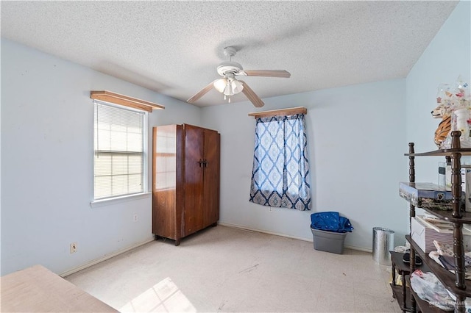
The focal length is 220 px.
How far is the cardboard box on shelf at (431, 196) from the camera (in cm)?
128.4
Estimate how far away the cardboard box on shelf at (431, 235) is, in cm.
140.9
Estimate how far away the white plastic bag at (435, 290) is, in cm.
141.5
